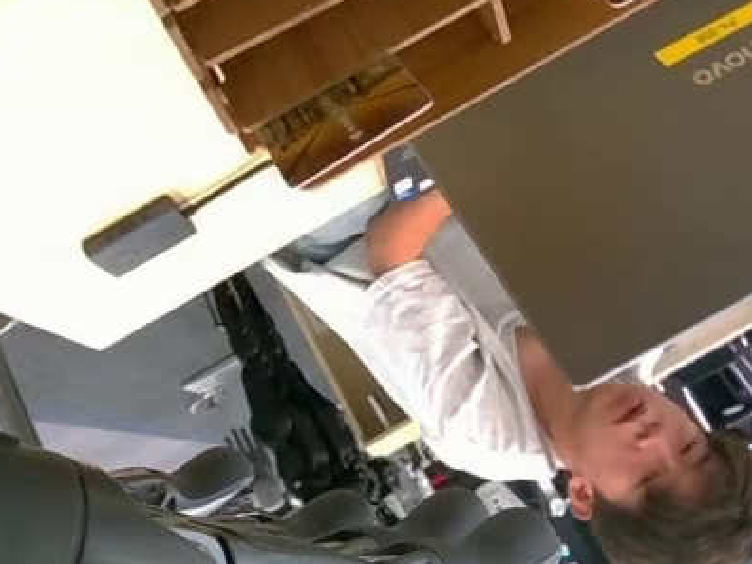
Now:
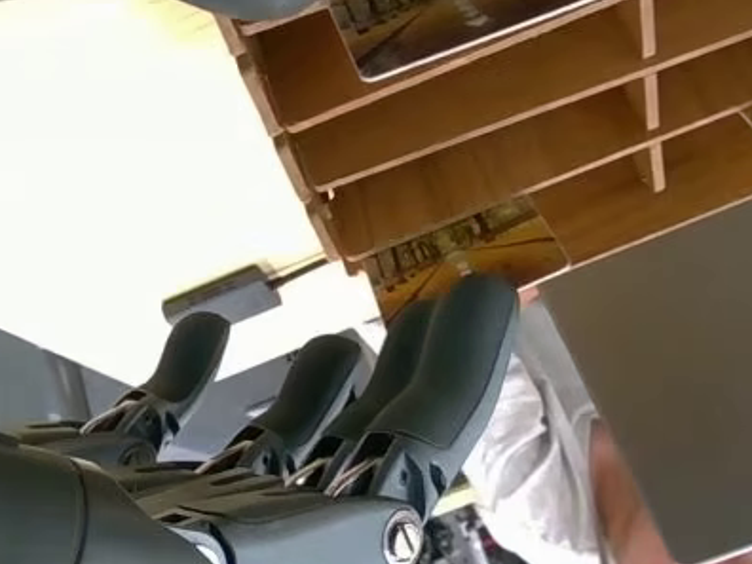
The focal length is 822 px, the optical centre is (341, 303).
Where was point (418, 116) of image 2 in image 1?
out of view
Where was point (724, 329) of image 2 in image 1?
[593, 183]
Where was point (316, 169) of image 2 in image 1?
[201, 43]
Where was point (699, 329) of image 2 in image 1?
[572, 186]
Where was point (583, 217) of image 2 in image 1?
[446, 74]
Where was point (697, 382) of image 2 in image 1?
[575, 231]
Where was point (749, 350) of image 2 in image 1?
[615, 197]
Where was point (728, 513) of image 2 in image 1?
[611, 336]
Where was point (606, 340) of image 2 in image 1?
[493, 208]
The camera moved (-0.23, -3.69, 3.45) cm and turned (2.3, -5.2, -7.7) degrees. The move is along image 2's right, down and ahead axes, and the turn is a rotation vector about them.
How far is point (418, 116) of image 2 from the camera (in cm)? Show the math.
In image 1: out of view, so can't triangulate
Depth by eye ≈ 22.5 cm
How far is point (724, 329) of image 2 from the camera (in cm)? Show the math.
In image 1: (593, 183)
Lens distortion: small
Corrected for the turn = (593, 183) rotated by (-2.3, 5.2, 7.7) degrees = (688, 254)
Disparity in y = 254 - 329 = -75 px
Pixels from centre = 254 - 303 = -49 px
Depth = (focal length · move down - pixels from centre · move ahead) / disparity = (822 · (-3.69) - (-49) · 3.45) / (-75) = (-3033.18 - (-169.05)) / (-75) = -2864.13 / (-75) = 38.2 cm
